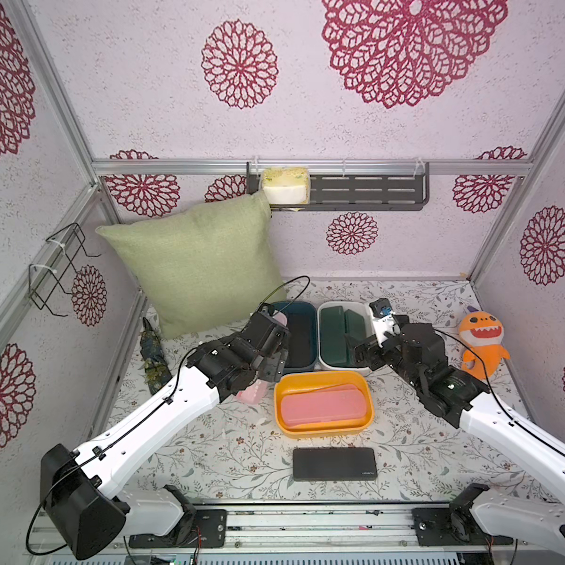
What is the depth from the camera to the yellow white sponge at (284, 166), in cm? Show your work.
Opposite edges: (262, 167), (306, 166)
Real size ≈ 11.5 cm
Size in the image = √((306 − 262)² + (167 − 166)²) = 44 px
Focal length ≈ 350 px
Distance = focal length × real size / size in the image = 350 × 11.5 / 44 = 91.5 cm
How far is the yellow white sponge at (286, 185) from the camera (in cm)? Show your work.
Opposite edges: (262, 185), (309, 185)
Real size ≈ 12.3 cm
Size in the image = 309 − 262 = 47 px
Distance = focal length × real size / size in the image = 350 × 12.3 / 47 = 91.6 cm
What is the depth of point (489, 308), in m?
1.187
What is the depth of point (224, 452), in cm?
86.2
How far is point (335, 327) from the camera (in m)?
1.035
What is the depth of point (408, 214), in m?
1.107
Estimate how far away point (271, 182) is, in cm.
92.0
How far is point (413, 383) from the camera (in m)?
0.615
